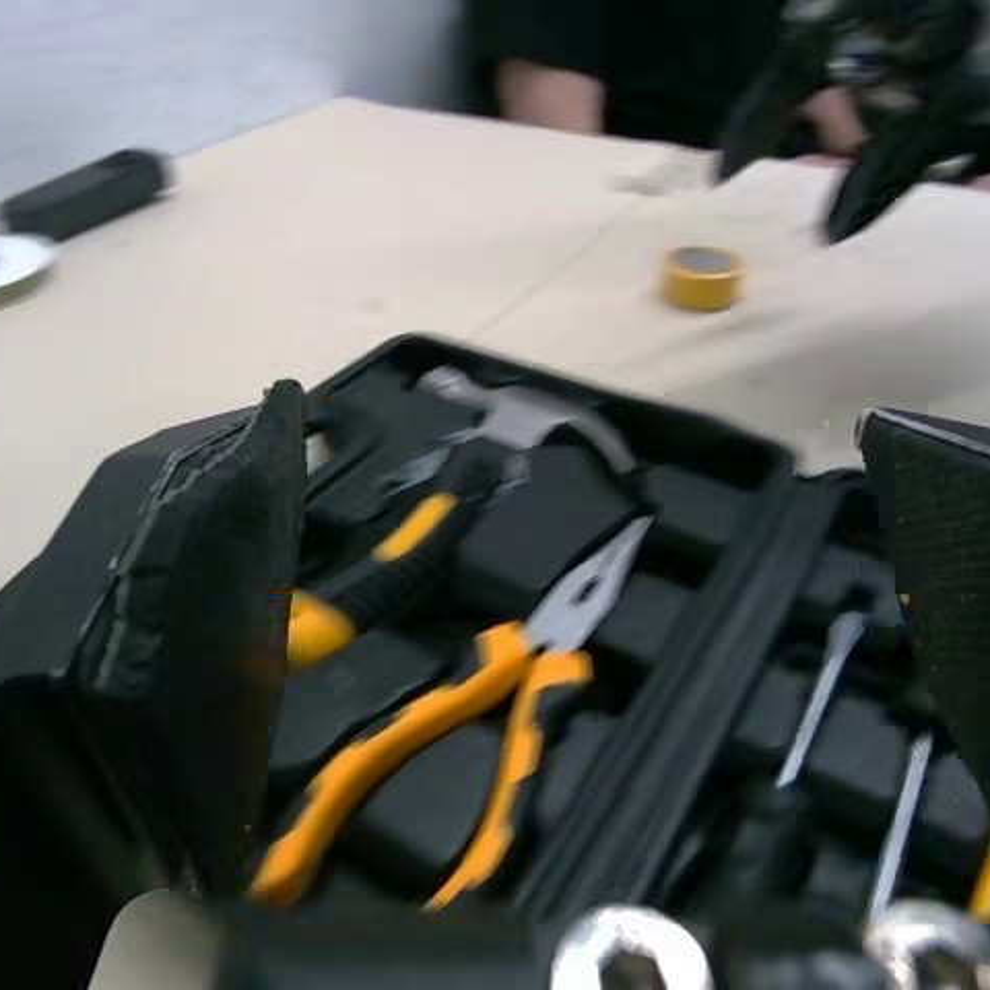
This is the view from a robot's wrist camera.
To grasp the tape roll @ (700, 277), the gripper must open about 0.046 m.
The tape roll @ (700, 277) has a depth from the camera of 0.474 m.
